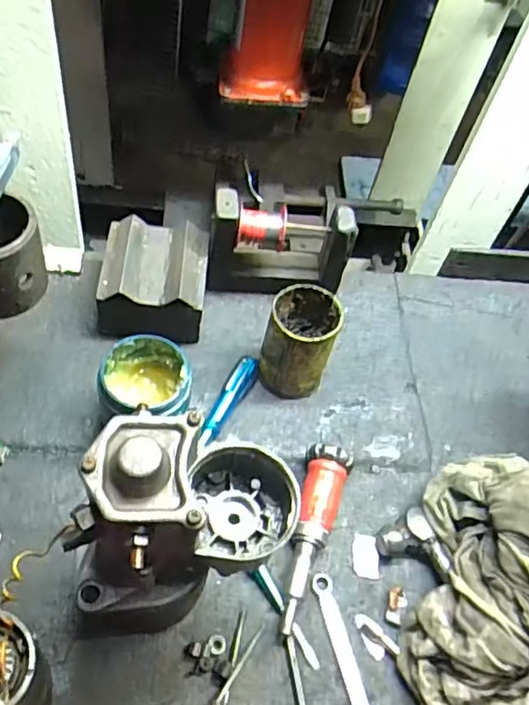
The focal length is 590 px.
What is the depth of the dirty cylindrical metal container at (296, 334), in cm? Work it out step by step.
Opposite edges: (319, 286), (275, 395)
True size parallel to the image plane ~ 13.1 cm
Size in the image = sqrt((319 - 275)**2 + (395 - 286)**2) = 118 px
Distance from the camera = focal length * true size / size in the image = 590 * 13.1 / 118 = 65.5 cm
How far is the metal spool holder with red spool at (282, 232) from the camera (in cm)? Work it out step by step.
Opposite edges: (209, 238), (356, 238)
True size parallel to the image plane ~ 17.5 cm
Size in the image = 356 - 209 = 147 px
Distance from the camera = focal length * true size / size in the image = 590 * 17.5 / 147 = 70.2 cm
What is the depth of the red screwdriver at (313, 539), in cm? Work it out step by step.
Opposite edges: (321, 444), (289, 635)
True size parallel to the image plane ~ 18.7 cm
Size in the image = sqrt((321 - 289)**2 + (635 - 444)**2) = 194 px
Distance from the camera = focal length * true size / size in the image = 590 * 18.7 / 194 = 56.9 cm
